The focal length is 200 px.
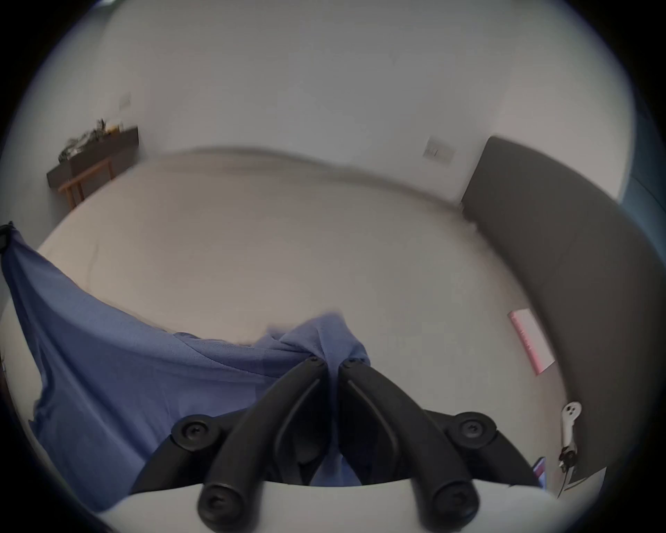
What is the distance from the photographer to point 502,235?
0.657m

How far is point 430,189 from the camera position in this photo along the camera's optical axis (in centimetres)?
101.8

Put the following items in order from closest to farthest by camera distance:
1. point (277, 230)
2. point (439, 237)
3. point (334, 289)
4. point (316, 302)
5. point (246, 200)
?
point (316, 302) < point (334, 289) < point (277, 230) < point (246, 200) < point (439, 237)

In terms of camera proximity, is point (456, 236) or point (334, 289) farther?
point (456, 236)

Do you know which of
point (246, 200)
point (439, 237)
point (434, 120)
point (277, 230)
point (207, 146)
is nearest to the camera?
point (277, 230)

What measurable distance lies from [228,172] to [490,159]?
127.5 centimetres

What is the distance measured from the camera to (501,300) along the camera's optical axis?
0.446m

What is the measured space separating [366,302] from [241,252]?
0.261 metres

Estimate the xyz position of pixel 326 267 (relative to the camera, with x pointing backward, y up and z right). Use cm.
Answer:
(-39.0, -0.1, -1.2)

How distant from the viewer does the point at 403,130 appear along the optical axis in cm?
81.4

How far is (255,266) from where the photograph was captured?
0.352 metres

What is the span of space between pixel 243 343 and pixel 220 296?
95mm

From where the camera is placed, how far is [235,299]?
292 mm

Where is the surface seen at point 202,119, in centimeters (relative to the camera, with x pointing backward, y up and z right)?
(-75.9, 85.3, -75.2)

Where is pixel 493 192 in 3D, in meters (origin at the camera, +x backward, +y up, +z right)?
(-0.717, 0.366, 0.794)

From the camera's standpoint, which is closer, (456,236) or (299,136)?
(456,236)

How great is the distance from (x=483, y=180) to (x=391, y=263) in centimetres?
88.0

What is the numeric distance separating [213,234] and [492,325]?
695 millimetres

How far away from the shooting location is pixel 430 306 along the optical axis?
371mm

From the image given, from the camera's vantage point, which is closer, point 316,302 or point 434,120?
point 316,302

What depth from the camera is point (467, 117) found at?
691 mm

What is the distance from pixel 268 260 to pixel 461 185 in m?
1.178

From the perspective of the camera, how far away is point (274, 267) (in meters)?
0.361
